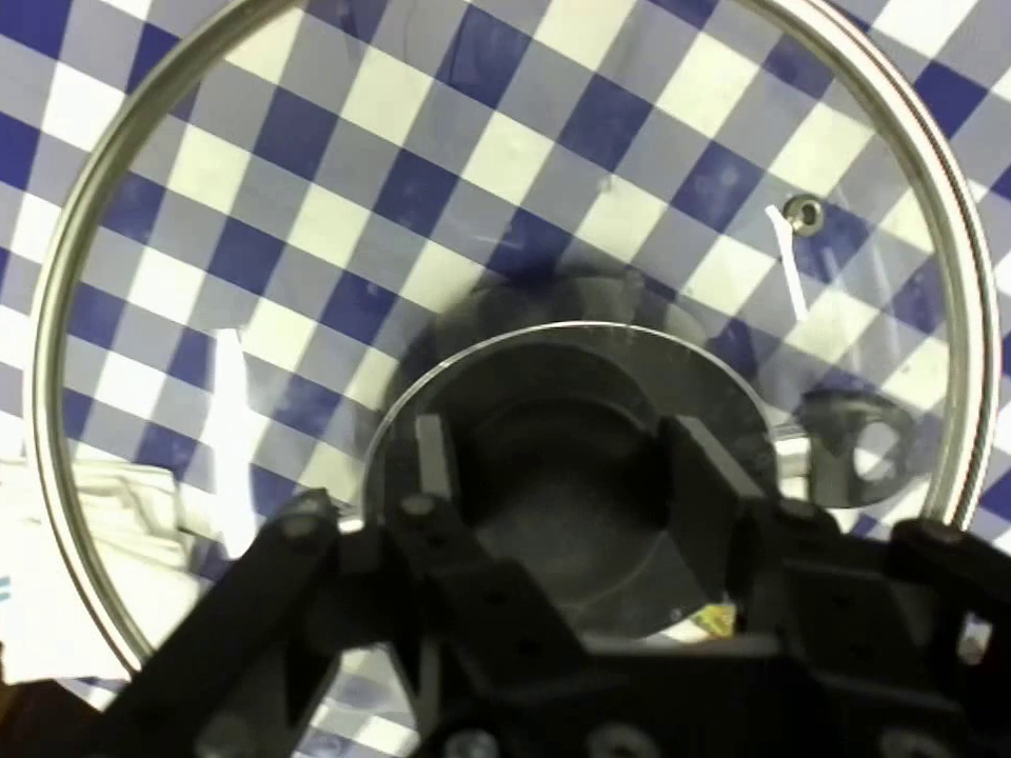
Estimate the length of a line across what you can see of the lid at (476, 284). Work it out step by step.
True span ~ 23.8 cm
Edges: (34, 362), (968, 199)
Span in pixels = sqrt((968 - 34)**2 + (362 - 199)**2) = 948 px
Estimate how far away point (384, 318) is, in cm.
51.9
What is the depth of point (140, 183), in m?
0.48
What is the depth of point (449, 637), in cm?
9.6
